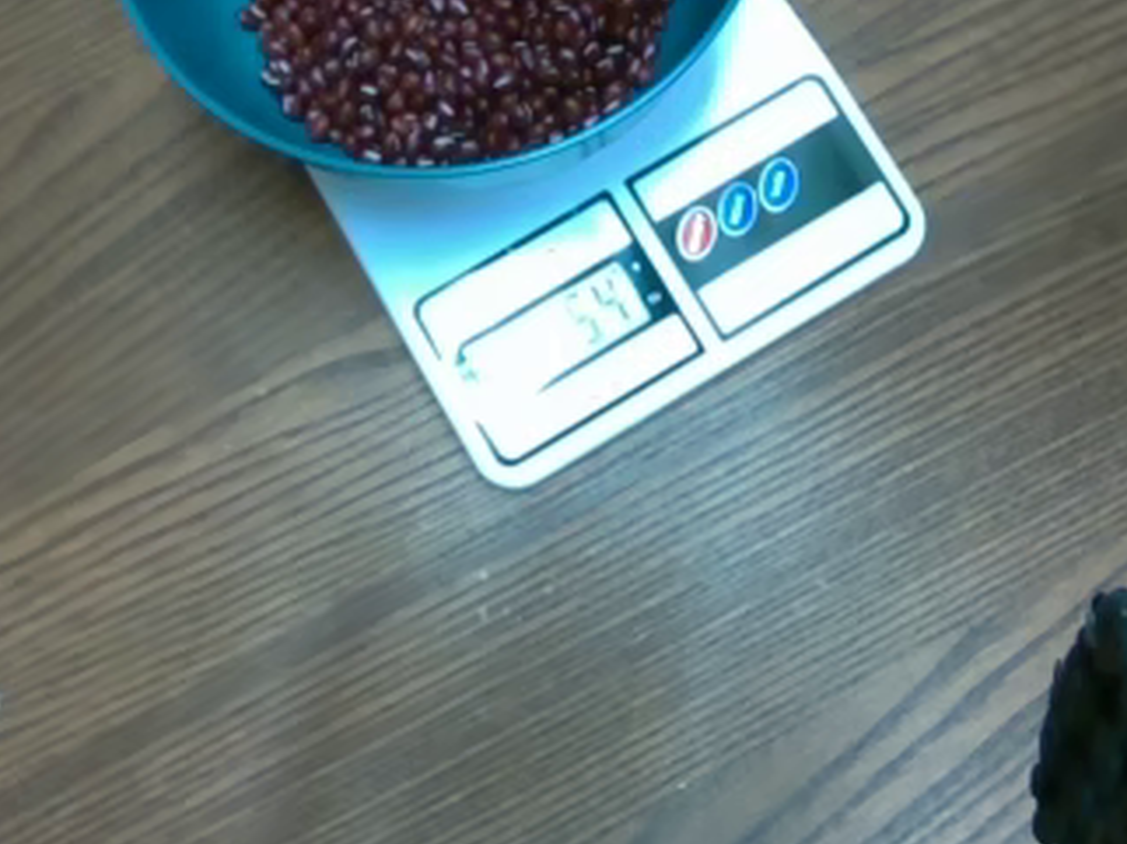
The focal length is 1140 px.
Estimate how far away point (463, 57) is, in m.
0.313
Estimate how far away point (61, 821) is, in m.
0.325
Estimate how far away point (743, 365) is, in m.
0.345
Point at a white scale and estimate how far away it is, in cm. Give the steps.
Position in the image: (586, 274)
Edges: (407, 339), (840, 89)
Size in the image = √((840 - 407)² + (339 - 89)²) = 500 px
Physical size ≈ 15.0 cm
Depth = focal length × physical size / size in the image = 1140 × 15.0 / 500 = 34.2 cm
